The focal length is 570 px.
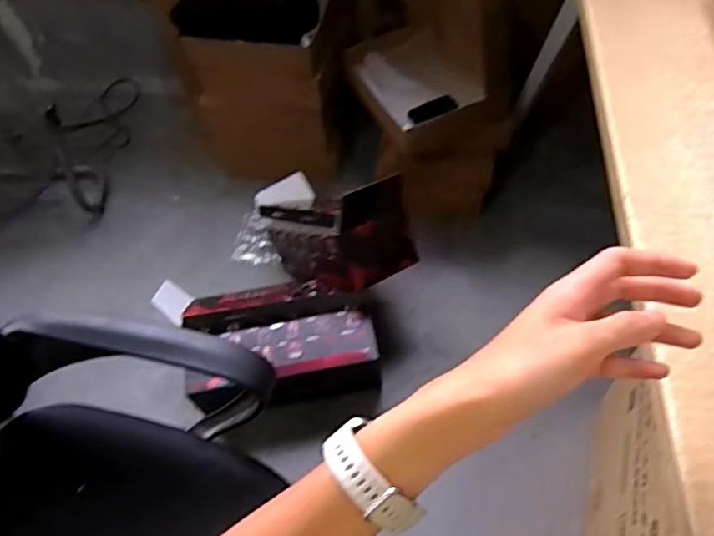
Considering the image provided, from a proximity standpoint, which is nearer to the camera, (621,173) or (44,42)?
(621,173)

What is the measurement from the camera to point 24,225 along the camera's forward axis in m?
1.444

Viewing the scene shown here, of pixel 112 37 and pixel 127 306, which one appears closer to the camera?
pixel 127 306

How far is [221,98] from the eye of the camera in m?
1.390

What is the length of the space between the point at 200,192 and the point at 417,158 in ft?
2.086

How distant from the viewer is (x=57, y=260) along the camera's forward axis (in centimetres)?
142.0

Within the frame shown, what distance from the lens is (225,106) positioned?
1401 mm

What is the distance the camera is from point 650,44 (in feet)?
2.082

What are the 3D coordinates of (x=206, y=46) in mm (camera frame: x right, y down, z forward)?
(-328, -480, 1279)

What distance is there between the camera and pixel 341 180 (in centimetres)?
158.8

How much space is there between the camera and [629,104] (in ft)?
1.938

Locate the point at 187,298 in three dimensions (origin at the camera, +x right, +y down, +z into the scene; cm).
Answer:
(-36.4, 6.8, 122.7)

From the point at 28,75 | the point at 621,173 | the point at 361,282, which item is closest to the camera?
the point at 621,173

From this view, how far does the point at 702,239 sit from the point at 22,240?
1476 mm

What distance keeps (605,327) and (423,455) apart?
11.7 centimetres

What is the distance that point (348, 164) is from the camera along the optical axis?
1.570 m

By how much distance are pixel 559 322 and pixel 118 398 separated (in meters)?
1.176

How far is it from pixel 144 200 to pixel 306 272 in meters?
0.541

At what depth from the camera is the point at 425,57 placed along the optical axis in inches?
52.37

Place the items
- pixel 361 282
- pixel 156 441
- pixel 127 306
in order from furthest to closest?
pixel 127 306 → pixel 361 282 → pixel 156 441

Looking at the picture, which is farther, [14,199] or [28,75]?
[28,75]

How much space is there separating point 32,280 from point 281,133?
68.5 cm

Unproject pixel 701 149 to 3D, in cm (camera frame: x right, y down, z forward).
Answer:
(32.8, -11.1, 54.5)
